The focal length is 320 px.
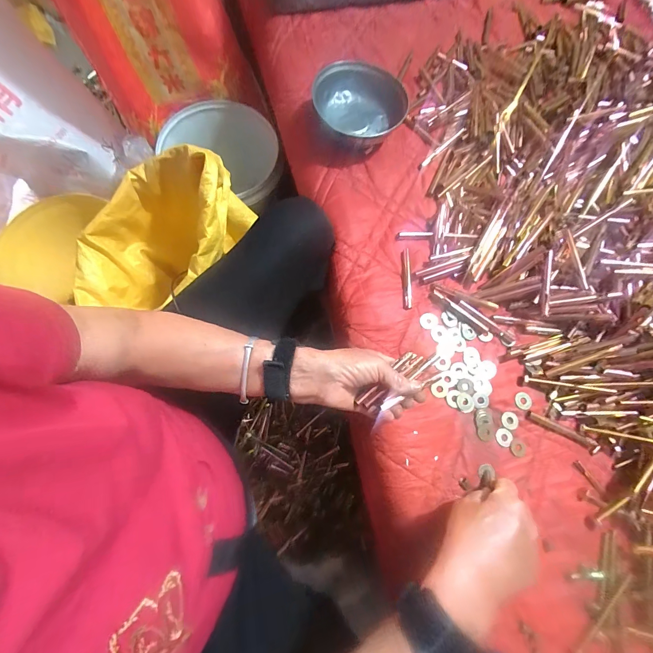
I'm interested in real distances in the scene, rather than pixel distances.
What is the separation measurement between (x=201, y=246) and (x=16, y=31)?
0.725m

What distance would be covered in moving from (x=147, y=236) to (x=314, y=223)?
1.280 ft

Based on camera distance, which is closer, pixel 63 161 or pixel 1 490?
pixel 1 490

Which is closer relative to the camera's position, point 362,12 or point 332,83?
point 332,83

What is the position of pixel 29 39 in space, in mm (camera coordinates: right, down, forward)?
(-665, -643, 724)

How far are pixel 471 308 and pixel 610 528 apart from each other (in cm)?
30.7

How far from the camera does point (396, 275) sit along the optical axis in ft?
1.494

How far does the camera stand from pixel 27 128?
0.695 metres

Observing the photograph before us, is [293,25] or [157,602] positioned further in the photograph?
[293,25]

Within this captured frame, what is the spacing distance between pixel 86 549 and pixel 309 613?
52.9cm

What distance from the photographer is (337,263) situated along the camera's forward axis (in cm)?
45.9

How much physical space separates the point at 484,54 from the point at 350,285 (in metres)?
0.521

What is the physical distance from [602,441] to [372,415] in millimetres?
307

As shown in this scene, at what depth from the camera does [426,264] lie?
459 mm

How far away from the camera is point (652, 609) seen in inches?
14.19

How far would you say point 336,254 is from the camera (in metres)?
0.460

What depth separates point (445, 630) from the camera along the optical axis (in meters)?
0.242

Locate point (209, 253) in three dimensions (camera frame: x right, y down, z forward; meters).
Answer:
(-0.184, -0.114, 0.507)

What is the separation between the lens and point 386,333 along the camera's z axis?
0.430 meters

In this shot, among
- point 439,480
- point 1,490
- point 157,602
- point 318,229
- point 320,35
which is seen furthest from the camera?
point 320,35

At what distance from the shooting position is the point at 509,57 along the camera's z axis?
578 mm

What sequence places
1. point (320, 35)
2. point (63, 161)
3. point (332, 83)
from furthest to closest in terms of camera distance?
point (63, 161) → point (320, 35) → point (332, 83)

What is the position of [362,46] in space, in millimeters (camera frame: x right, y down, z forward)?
(65, -511, 589)
